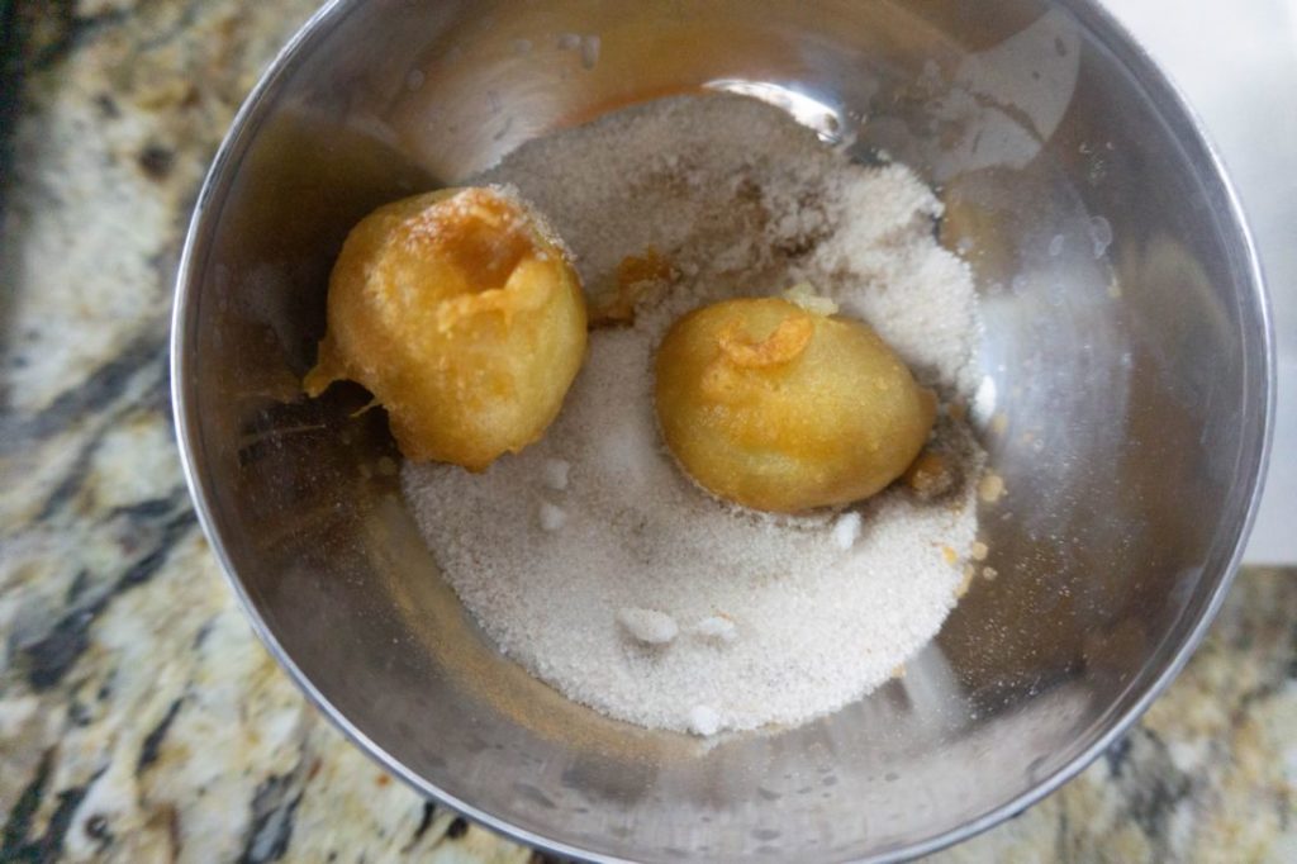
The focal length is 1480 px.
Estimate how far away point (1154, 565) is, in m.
0.247
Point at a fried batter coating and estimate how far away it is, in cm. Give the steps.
Location: (455, 323)
Edges: (407, 199), (504, 450)
Apparent span = √((504 - 407)² + (450 - 199)²) = 269 px
Actual span ≈ 4.4 cm
Distance from the camera = focal length × actual span / apparent span = 1480 × 4.4 / 269 = 24.2 cm
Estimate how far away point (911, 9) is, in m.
0.265
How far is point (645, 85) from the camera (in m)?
0.283
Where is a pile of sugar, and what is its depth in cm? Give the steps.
Location: (622, 495)
Edges: (668, 724), (761, 107)
Apparent span = √((761 - 668)² + (724 - 107)²) = 624 px
Actual span ≈ 11.3 cm
Distance from the camera = focal length × actual span / apparent span = 1480 × 11.3 / 624 = 26.8 cm
